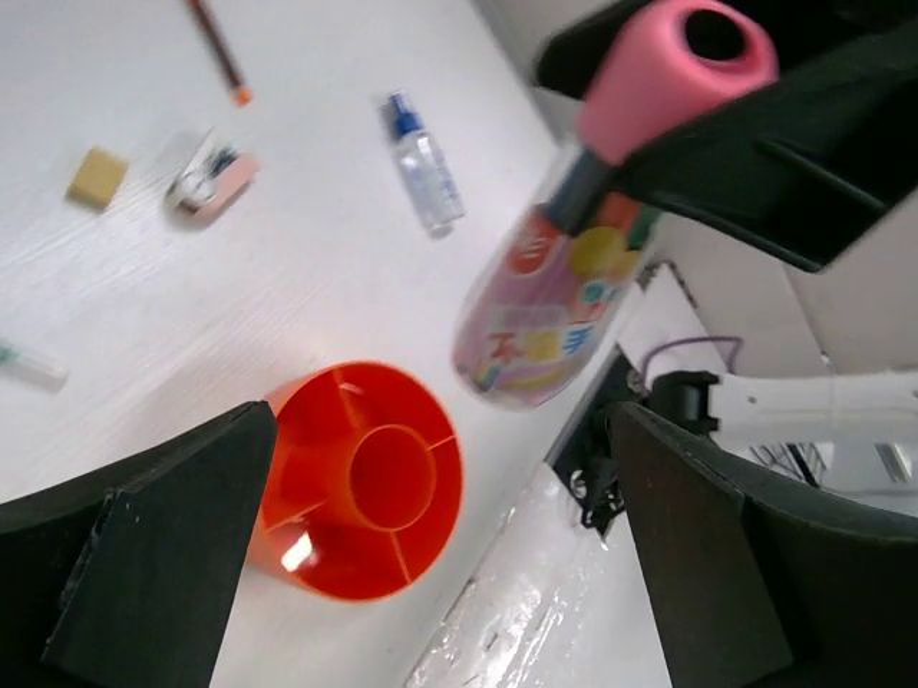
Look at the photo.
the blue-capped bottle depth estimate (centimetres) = 56
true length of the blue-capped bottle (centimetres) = 13
